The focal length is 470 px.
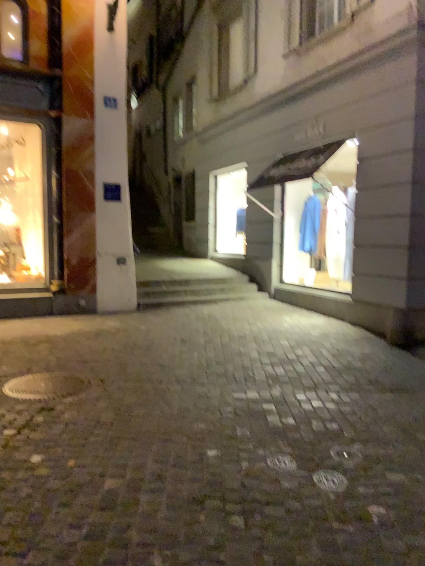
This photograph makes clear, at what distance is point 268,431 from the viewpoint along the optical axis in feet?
10.0

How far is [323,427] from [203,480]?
1036 mm

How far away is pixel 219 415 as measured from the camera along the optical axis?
3291 millimetres

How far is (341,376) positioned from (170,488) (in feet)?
7.73

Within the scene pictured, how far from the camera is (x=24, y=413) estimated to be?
10.8ft

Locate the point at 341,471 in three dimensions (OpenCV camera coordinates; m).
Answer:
(0.71, 1.06, 2.57)

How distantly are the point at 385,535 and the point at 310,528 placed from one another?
12.6 inches

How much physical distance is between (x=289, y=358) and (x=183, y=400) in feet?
5.29

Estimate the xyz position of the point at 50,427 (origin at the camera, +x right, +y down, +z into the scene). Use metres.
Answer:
(-1.05, 0.98, 3.07)

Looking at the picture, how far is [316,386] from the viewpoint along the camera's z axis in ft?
13.0

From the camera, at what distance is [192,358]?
4.75m

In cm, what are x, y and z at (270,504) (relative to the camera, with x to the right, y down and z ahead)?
(28, 110, 226)

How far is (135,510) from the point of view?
2.19 m

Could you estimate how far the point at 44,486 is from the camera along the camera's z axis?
2379mm

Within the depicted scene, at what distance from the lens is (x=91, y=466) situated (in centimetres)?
257

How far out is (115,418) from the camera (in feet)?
10.6
